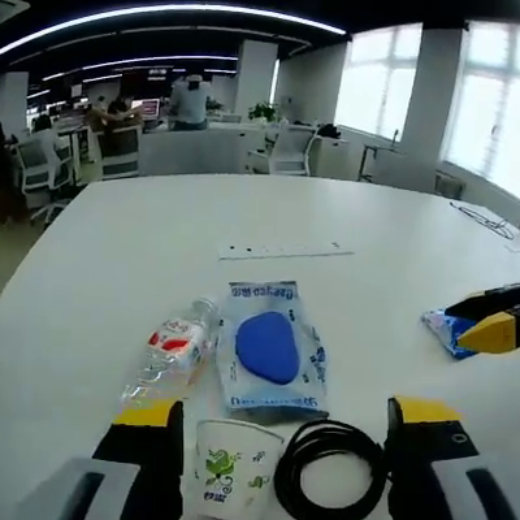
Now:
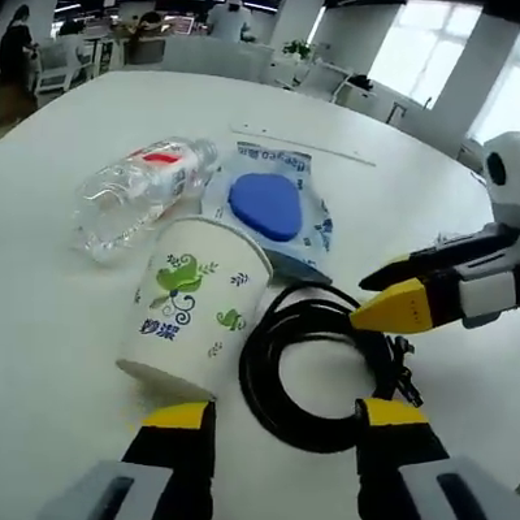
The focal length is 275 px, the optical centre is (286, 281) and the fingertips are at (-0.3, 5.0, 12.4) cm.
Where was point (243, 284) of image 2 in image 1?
[262, 457]
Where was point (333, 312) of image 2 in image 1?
[338, 434]
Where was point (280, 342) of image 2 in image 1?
[299, 464]
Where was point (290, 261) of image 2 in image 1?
[295, 410]
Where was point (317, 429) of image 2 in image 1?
[335, 515]
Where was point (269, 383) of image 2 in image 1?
[294, 495]
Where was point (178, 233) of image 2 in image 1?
[214, 430]
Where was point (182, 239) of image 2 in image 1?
[215, 436]
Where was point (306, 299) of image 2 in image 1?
[315, 429]
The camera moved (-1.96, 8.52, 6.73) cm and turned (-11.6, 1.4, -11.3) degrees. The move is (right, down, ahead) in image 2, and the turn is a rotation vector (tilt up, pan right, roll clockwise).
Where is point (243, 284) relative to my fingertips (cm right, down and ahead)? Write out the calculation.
Match in image 1: (262, 457)
Lens distortion: too large to triangulate
Depth by eye ≈ 13.4 cm
Right of the camera = (x − centre x) × depth / focal length = (243 − 286) × 13.4 / 275 = -2.1 cm
Down from the camera = (y − centre y) × depth / focal length = (284 − 281) × 13.4 / 275 = 0.1 cm
Offset = (right, down, depth) − fingertips = (-2.1, 0.1, 13.4) − (-0.3, 5.0, 12.4) = (-1.8, -4.9, 1.0) cm
Between the fingers? no
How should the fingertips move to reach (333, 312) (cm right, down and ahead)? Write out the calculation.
Match in image 1: (338, 434)
Lens distortion: too large to triangulate
Depth by eye ≈ 20.0 cm
Right of the camera = (x − centre x) × depth / focal length = (333 − 286) × 20.0 / 275 = 3.4 cm
Down from the camera = (y − centre y) × depth / focal length = (312 − 281) × 20.0 / 275 = 2.3 cm
Offset = (right, down, depth) − fingertips = (3.4, 2.3, 20.0) − (-0.3, 5.0, 12.4) = (3.7, -2.7, 7.6) cm
Between the fingers? no
